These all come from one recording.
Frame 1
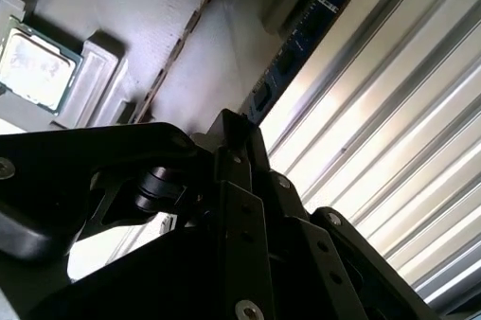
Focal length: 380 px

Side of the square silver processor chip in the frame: left.
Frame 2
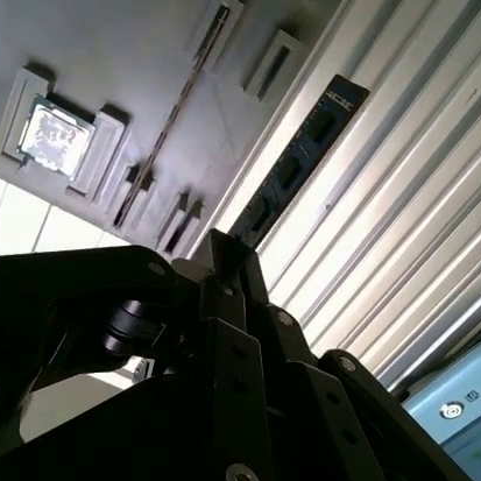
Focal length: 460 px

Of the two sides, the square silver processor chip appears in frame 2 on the left.
